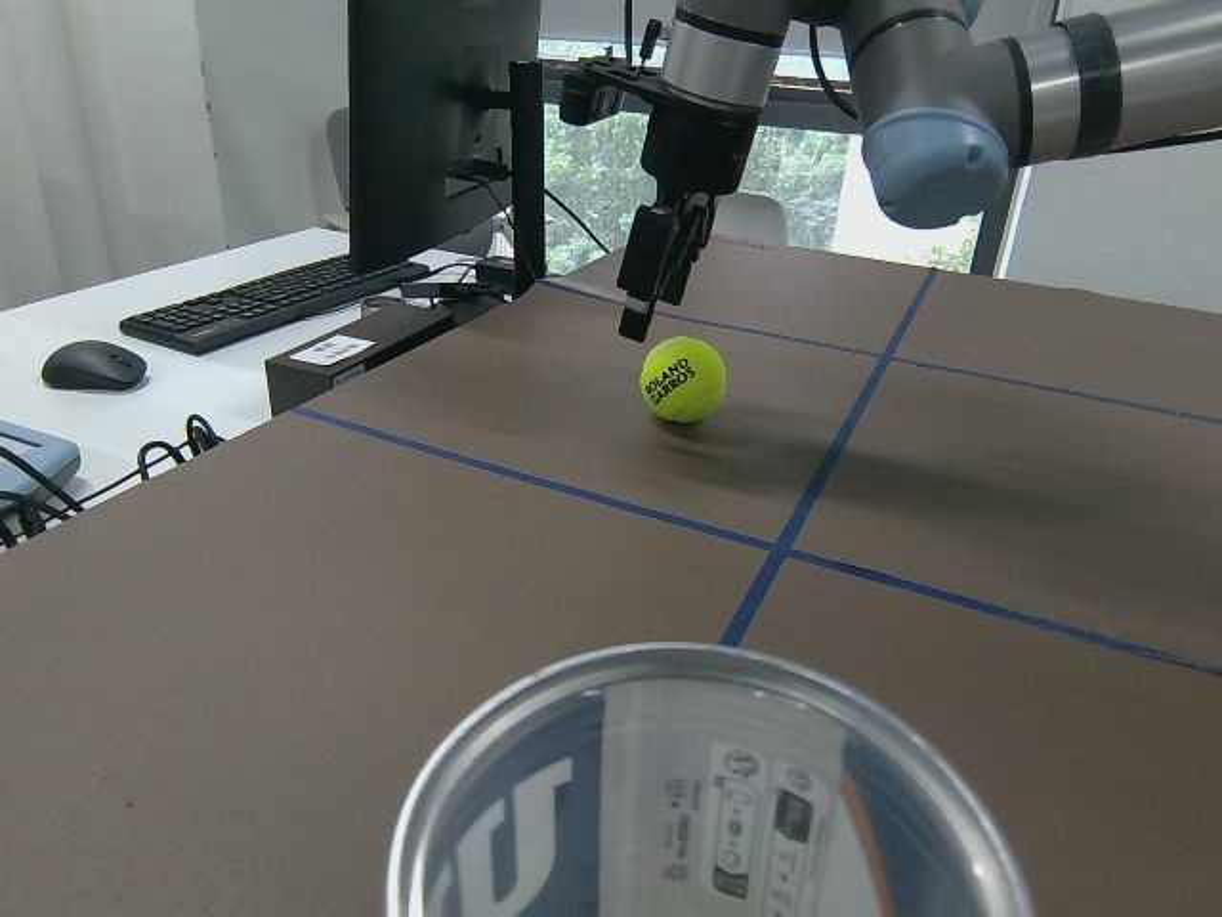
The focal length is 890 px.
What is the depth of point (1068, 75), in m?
0.504
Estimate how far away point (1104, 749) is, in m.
0.423
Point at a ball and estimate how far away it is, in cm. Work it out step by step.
Pixel: (684, 371)
Opposite edges: (640, 380), (724, 380)
Span in the image = 724 - 640 = 84 px
Physical span ≈ 6.6 cm
Distance = focal length · physical span / span in the image = 890 · 6.6 / 84 = 69.9 cm
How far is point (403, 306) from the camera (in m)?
1.057
